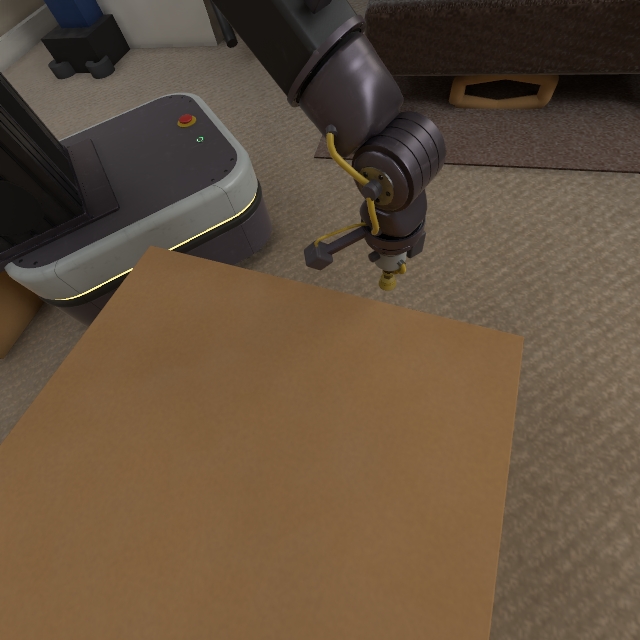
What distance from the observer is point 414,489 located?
30.0 centimetres

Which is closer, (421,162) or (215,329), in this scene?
(421,162)

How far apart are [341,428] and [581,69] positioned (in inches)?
47.74

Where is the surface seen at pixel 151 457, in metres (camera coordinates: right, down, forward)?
(-0.171, 0.140, 0.343)

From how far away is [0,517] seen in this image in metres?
0.332

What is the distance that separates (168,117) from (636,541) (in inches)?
50.94

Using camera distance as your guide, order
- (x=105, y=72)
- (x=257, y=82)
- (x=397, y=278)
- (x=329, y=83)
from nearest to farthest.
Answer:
1. (x=329, y=83)
2. (x=397, y=278)
3. (x=257, y=82)
4. (x=105, y=72)

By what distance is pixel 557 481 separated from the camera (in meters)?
0.594

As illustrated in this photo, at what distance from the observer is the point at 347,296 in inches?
16.02

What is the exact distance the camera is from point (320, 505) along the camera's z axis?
303 millimetres

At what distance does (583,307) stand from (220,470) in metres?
0.813

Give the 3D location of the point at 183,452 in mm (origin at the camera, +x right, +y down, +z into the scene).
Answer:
(-138, 134, 341)

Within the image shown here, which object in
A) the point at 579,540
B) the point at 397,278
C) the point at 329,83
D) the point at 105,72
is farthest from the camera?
the point at 105,72

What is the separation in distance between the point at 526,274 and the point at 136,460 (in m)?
0.855

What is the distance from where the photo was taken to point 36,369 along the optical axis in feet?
2.766

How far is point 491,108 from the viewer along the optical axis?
43.54 inches

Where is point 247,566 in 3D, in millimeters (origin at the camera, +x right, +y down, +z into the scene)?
(-62, 210, 288)

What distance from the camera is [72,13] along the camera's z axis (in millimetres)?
1513

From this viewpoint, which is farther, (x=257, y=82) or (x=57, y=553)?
(x=257, y=82)

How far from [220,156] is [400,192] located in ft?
1.995

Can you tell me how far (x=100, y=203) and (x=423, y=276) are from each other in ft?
2.447

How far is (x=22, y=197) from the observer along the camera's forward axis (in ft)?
2.019

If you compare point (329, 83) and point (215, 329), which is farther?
point (215, 329)
